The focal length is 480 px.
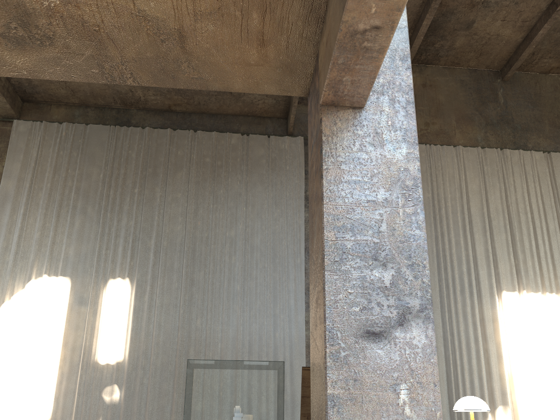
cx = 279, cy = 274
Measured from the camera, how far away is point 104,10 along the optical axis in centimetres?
339

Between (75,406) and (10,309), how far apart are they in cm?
275

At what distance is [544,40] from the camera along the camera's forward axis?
13600mm

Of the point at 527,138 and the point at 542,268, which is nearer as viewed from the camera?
the point at 542,268

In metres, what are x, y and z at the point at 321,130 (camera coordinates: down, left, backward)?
(-1.04, -0.30, -3.47)

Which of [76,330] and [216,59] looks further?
[76,330]

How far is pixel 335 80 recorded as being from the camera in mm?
3283

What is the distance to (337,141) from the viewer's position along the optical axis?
11.3ft

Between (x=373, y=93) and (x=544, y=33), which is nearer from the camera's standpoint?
(x=373, y=93)

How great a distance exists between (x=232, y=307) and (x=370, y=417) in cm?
894

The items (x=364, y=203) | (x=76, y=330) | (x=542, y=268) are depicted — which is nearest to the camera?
(x=364, y=203)

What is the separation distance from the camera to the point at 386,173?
11.2 ft

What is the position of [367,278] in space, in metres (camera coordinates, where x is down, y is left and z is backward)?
(0.02, -0.58, -3.16)

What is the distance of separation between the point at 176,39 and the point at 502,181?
1199cm

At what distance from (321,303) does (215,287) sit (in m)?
8.80

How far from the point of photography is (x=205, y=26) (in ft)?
11.5

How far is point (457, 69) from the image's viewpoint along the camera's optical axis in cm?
1463

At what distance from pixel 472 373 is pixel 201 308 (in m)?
6.74

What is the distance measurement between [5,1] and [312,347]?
10.6 ft

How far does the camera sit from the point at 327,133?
3.47 m

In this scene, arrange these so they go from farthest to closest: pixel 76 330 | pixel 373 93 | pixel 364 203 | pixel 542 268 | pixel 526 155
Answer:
1. pixel 526 155
2. pixel 542 268
3. pixel 76 330
4. pixel 373 93
5. pixel 364 203

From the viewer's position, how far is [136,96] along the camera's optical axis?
12.7 metres

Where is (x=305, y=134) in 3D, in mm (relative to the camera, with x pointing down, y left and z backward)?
(-3926, -727, -13459)
